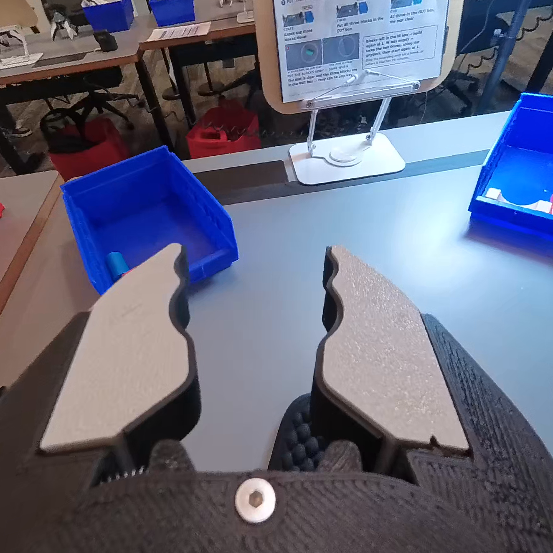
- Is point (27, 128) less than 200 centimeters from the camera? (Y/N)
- N.
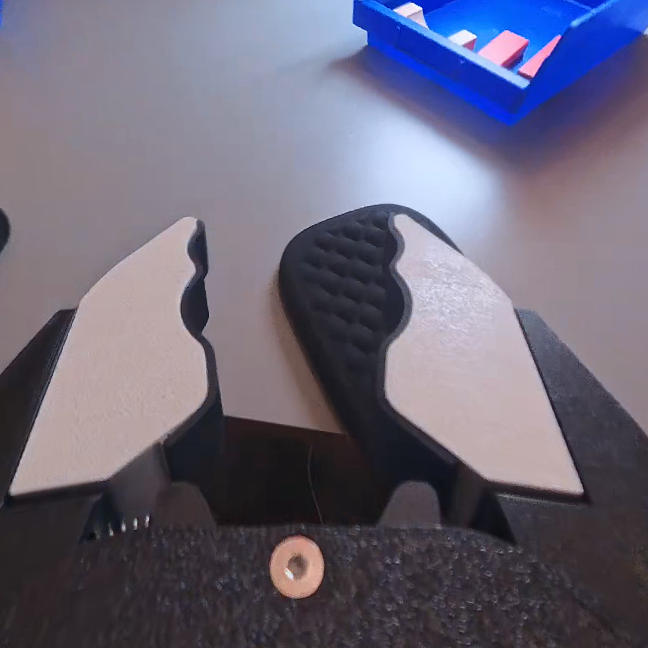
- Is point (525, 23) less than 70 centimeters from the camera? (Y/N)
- Y.
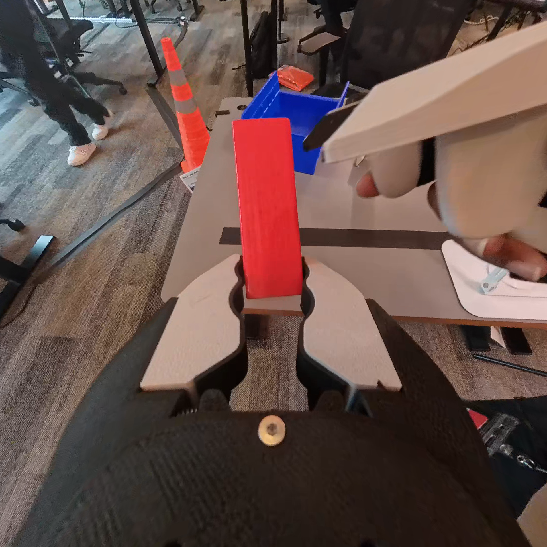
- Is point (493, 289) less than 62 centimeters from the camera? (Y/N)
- Y.
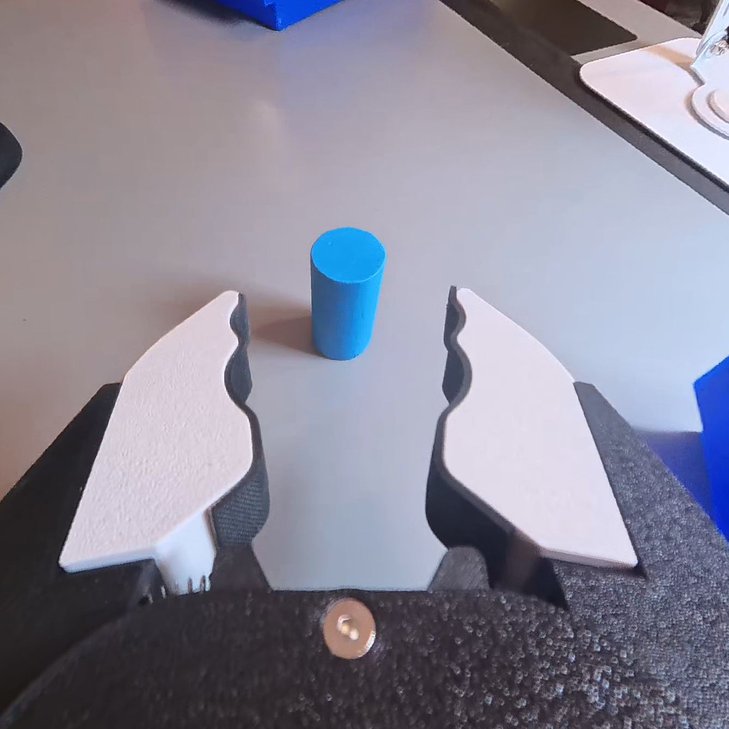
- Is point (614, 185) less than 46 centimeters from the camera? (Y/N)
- Y.
